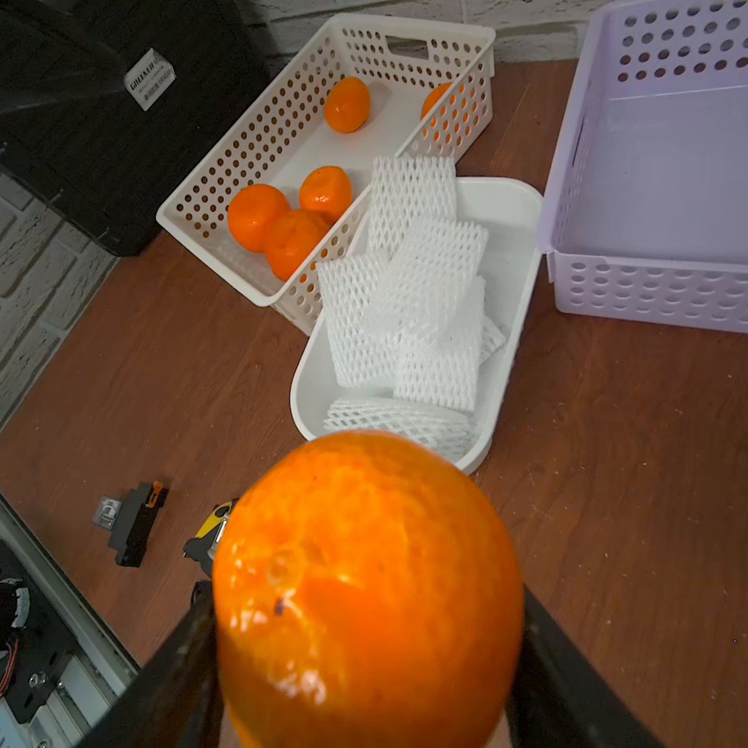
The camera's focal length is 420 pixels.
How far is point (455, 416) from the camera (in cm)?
30.2
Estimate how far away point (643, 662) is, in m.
0.244
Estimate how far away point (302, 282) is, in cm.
38.2
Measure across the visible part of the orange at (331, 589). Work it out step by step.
Actual span ≈ 5.6 cm
Edges: (214, 589), (522, 589)
Span in pixels = 522 - 214 = 308 px
